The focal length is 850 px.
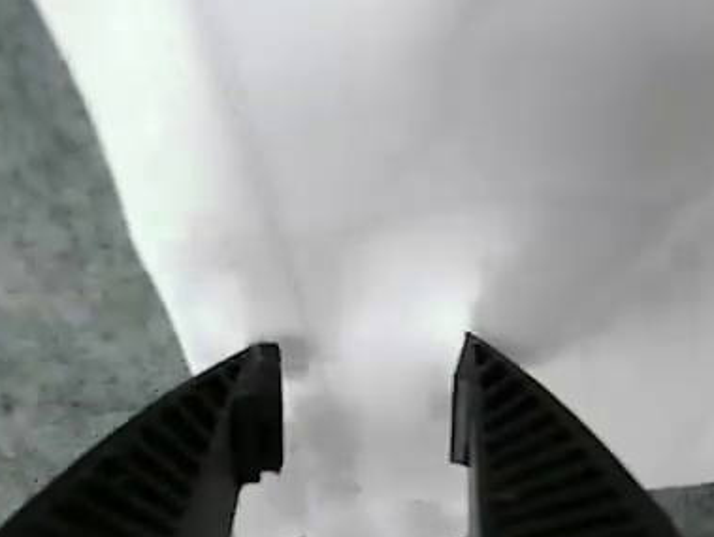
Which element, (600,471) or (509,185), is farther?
(509,185)

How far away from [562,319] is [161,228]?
0.07 meters

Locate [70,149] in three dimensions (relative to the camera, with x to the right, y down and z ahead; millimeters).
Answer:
(-40, -16, 116)

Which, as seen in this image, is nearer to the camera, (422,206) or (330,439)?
(422,206)

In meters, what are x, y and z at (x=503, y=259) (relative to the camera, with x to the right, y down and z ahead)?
(0.022, -0.001, 0.132)

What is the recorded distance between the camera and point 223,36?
4.30 inches

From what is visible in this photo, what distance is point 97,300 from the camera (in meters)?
0.13

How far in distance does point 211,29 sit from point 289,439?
7.4 cm

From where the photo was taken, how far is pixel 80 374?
5.47 inches

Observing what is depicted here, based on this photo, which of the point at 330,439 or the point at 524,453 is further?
the point at 330,439

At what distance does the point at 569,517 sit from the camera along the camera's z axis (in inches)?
3.65

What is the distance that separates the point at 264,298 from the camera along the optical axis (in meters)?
0.13

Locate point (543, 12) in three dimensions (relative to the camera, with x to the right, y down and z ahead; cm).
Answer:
(2.4, -3.3, 11.1)

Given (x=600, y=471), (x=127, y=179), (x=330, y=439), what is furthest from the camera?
(x=330, y=439)

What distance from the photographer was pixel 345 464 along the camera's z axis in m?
0.15

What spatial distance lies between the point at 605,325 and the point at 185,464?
0.238ft

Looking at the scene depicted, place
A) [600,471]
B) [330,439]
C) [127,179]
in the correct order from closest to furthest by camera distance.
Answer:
1. [600,471]
2. [127,179]
3. [330,439]

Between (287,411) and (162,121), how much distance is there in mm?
56

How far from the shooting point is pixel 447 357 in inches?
5.58

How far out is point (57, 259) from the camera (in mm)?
126

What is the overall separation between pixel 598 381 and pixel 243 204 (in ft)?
0.22

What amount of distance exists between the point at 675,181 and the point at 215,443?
0.247ft

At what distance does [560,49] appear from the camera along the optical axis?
0.11 metres
